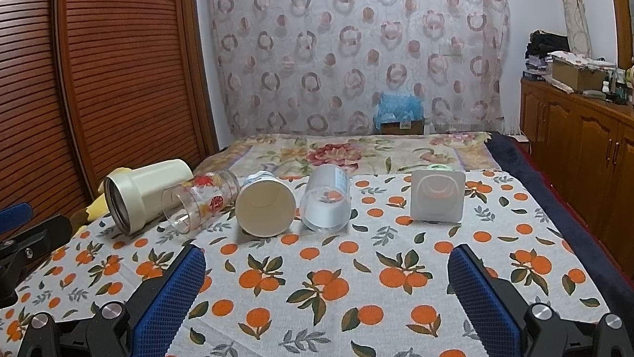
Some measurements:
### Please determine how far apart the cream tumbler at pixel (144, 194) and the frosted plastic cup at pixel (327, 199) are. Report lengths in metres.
The Euclidean distance from the cream tumbler to the frosted plastic cup at pixel (327, 199) measures 0.256 m.

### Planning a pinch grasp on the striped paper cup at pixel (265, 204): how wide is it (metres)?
The striped paper cup at pixel (265, 204) is roughly 0.070 m across.

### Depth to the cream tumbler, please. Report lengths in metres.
The z-distance from the camera to the cream tumbler is 0.360 m.

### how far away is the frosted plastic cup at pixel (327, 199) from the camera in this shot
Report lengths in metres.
The distance from the camera to the frosted plastic cup at pixel (327, 199) is 0.334 m.

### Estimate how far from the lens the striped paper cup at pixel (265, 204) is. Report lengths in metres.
The distance from the camera to the striped paper cup at pixel (265, 204) is 0.335 m.

